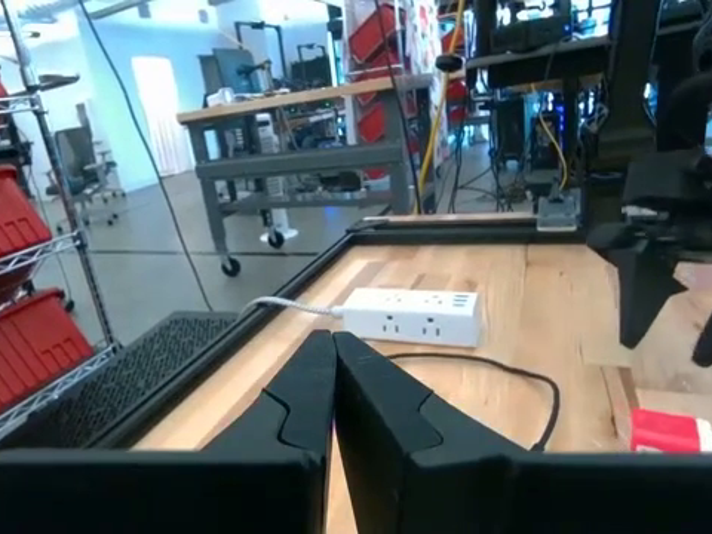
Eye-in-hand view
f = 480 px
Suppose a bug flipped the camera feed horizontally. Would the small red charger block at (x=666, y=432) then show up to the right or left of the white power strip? left
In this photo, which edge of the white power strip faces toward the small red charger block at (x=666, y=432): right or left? right
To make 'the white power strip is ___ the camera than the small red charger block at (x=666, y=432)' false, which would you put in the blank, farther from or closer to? closer to
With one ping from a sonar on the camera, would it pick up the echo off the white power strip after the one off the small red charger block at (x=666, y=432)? yes
